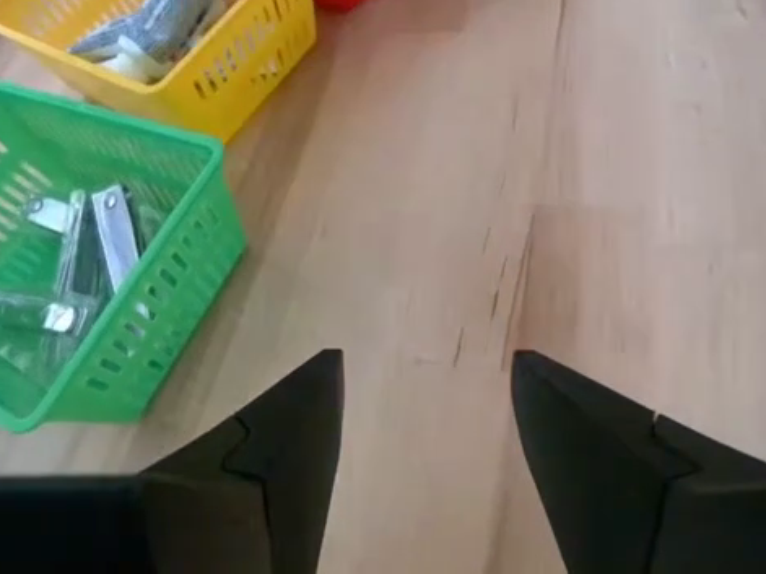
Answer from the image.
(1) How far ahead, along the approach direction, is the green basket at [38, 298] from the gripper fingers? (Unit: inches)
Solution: 4.1 in ahead.
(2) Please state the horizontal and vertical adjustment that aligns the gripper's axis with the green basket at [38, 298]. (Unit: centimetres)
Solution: The alignment correction needed for the green basket at [38, 298] in the end effector's frame is 15.4 cm to the left and 2.3 cm down.
